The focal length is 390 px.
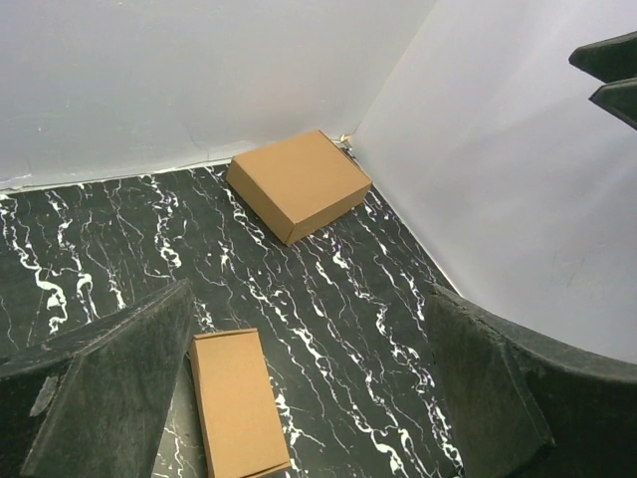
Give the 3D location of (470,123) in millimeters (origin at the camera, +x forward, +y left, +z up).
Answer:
(812, -333, 246)

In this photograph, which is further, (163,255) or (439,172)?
(439,172)

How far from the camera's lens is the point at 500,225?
2.650ft

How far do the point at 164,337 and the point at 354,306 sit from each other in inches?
24.46

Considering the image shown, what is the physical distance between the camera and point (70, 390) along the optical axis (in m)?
0.074

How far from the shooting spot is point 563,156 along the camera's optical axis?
0.695m

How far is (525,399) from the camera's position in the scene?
0.078 meters

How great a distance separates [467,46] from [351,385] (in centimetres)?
69.3

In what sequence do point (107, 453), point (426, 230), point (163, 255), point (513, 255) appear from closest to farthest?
point (107, 453) < point (163, 255) < point (513, 255) < point (426, 230)

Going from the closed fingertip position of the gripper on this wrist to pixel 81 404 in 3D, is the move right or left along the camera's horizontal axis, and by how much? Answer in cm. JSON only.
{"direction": "left", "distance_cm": 4.5}

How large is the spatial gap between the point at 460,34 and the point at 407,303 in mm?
557

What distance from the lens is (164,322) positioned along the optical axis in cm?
12.1

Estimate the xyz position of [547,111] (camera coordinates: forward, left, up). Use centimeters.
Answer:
(69.8, -42.8, 23.6)

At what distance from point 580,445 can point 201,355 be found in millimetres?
493

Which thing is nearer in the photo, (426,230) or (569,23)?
(569,23)

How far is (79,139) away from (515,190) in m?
0.789

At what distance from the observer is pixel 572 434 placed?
64mm

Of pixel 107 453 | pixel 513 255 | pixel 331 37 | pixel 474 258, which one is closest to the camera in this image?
pixel 107 453

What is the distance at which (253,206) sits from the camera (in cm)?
75.6

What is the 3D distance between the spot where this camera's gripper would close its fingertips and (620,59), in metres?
0.385

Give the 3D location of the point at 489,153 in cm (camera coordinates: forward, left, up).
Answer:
(79.6, -36.5, 18.0)

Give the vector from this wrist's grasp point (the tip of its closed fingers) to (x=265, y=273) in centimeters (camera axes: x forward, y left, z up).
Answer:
(53.8, 7.9, -3.7)

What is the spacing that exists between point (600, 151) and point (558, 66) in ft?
0.544

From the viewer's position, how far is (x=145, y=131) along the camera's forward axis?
2.199 ft

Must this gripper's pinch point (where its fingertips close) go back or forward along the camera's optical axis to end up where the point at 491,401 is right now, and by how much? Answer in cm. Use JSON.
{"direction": "back", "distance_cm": 5.7}

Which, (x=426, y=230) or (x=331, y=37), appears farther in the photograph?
(x=426, y=230)

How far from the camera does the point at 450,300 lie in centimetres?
12.1
